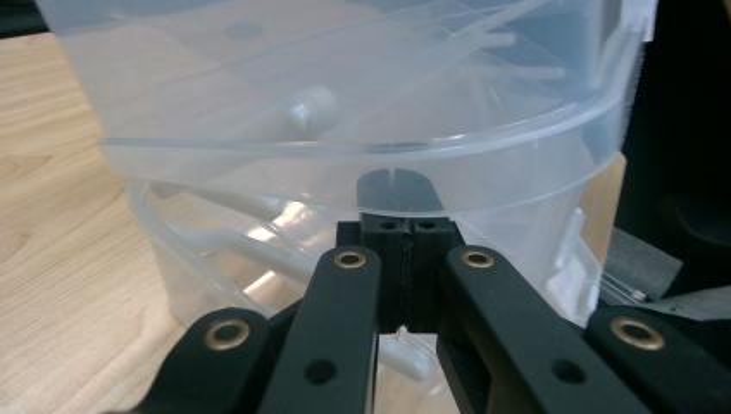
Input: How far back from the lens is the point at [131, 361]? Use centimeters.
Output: 20.8 cm
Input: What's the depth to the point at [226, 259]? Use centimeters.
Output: 26.3 cm
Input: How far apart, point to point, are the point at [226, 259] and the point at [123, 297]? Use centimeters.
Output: 6.5 cm
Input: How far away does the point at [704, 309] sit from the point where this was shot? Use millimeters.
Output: 358 mm
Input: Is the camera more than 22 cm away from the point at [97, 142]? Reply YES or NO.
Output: YES
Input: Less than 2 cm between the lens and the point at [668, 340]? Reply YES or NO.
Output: NO
